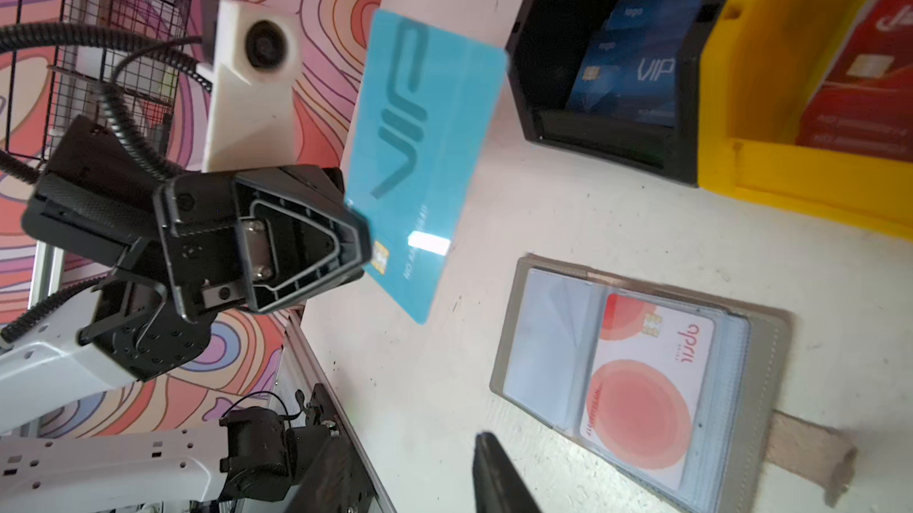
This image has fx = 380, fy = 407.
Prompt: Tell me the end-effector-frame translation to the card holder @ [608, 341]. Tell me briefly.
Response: Go 12.4 cm right, 6.9 cm down and 11.7 cm forward.

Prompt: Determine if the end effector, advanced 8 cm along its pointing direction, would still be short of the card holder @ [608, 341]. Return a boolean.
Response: true

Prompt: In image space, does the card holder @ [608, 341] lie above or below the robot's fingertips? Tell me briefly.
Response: In the frame, the card holder @ [608, 341] is above the robot's fingertips.

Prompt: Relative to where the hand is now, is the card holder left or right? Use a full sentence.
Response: To bring the tool in line with the card holder, nudge it right.

